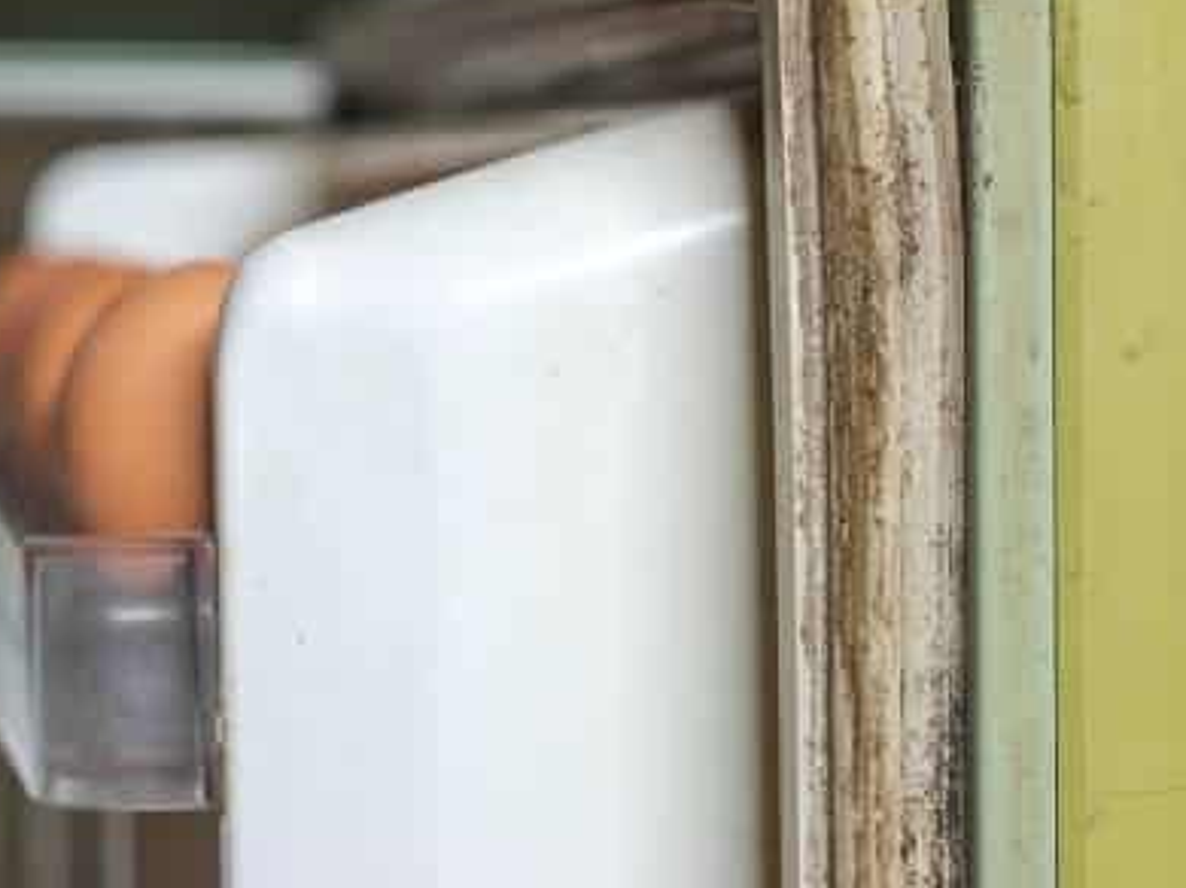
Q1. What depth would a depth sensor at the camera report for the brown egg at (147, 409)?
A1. 65.8 cm

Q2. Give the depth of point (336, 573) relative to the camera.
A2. 62.7 cm

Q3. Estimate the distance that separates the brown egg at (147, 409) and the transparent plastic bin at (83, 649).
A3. 4.3 cm

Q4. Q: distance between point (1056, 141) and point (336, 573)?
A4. 13.6 cm

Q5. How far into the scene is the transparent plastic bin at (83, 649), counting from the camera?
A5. 64.5 cm

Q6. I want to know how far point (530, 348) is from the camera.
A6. 63.3 cm

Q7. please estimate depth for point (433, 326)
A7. 62.8 cm

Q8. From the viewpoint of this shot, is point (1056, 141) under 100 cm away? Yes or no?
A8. yes

